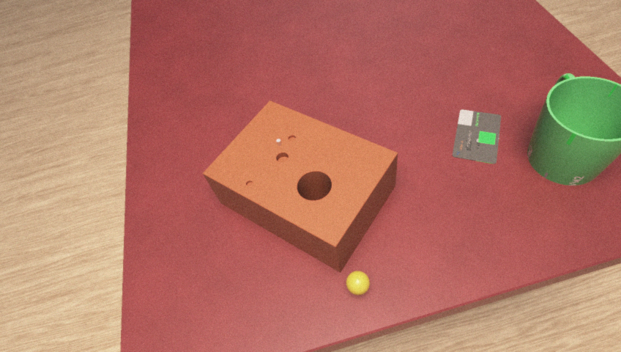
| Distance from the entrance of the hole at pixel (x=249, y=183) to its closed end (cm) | 0.3 |
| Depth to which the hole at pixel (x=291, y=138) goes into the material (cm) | 0.4 |
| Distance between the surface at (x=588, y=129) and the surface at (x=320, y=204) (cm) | 35.2 |
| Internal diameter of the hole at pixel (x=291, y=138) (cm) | 1.0 |
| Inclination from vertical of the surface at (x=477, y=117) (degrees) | 90 |
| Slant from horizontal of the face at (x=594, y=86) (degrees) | 89 |
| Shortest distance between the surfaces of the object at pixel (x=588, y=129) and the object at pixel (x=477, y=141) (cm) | 3.5 |
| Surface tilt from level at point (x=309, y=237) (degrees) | 90 |
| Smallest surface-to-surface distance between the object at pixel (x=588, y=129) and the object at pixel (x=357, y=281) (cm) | 25.0 |
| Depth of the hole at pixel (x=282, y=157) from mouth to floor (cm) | 0.8 |
